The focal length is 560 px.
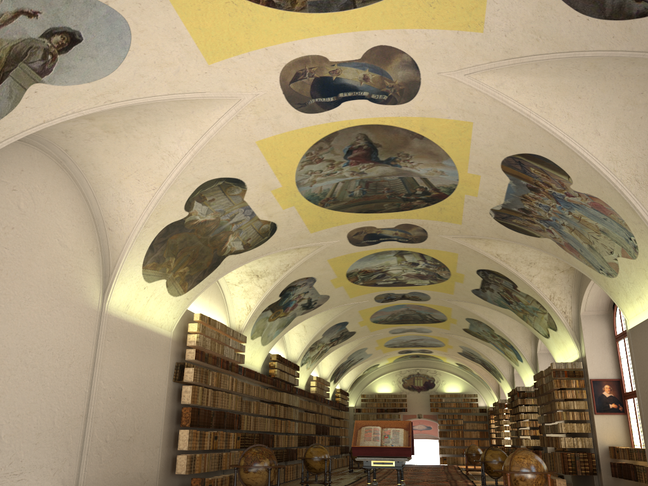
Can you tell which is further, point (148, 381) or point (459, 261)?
point (459, 261)

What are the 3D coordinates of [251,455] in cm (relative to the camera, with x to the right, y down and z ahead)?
(-163, 451, 1259)

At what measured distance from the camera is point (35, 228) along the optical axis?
9.88m

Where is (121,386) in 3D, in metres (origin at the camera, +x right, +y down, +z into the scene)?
(-4.40, 2.88, 12.21)

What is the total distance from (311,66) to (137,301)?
680 cm

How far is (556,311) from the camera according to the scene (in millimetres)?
17231

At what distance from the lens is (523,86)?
9170 mm

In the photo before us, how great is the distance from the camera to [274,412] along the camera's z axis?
21730 millimetres

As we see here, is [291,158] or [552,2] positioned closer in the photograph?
[552,2]

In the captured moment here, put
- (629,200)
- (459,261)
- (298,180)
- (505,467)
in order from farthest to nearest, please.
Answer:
(459,261), (298,180), (505,467), (629,200)

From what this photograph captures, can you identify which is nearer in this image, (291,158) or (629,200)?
(629,200)

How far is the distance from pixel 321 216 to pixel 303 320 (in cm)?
888

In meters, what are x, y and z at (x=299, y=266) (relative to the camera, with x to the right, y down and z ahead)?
(-0.79, 0.38, 18.17)

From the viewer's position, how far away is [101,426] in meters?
11.4

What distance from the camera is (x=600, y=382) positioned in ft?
53.6

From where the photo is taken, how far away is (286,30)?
8.54m

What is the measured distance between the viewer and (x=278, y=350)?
25049mm

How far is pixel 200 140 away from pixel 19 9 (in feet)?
13.3

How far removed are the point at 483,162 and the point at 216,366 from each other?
30.6 feet

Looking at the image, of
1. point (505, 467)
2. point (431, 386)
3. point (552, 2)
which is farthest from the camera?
point (431, 386)

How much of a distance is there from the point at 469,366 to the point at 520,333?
1541cm

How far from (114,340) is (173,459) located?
443cm

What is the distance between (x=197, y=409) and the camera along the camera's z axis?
14.6 m
